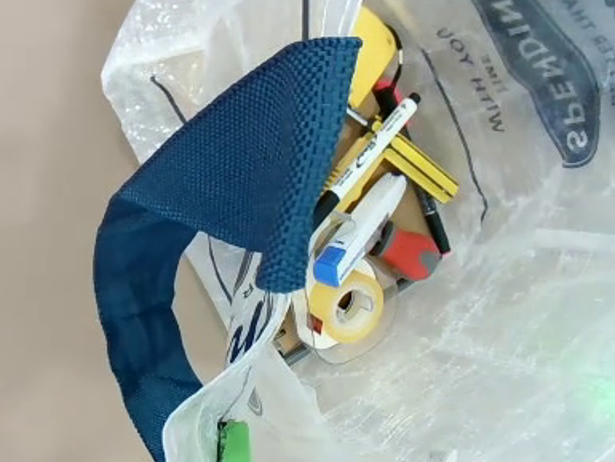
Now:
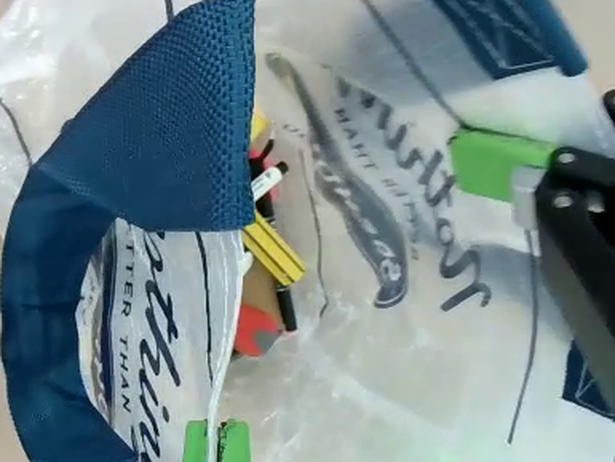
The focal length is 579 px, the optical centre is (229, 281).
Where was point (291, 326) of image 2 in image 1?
[445, 248]
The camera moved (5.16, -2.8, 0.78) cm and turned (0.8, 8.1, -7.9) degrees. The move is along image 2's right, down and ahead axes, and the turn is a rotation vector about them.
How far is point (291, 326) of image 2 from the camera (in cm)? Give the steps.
In image 1: (445, 248)
Lens distortion: too large to triangulate
Estimated depth ≈ 38.3 cm
